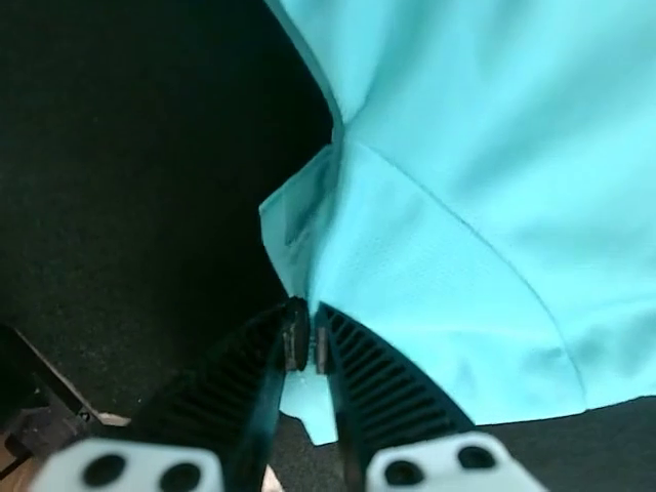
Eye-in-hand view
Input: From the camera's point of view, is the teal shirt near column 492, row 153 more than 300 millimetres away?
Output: No
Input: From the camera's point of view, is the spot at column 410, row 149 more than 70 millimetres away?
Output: Yes
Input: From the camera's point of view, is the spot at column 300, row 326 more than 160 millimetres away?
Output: No
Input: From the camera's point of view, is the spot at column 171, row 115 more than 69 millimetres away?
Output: Yes
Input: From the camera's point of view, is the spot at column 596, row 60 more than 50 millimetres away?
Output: Yes
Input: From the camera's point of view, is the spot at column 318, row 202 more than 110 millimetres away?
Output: Yes
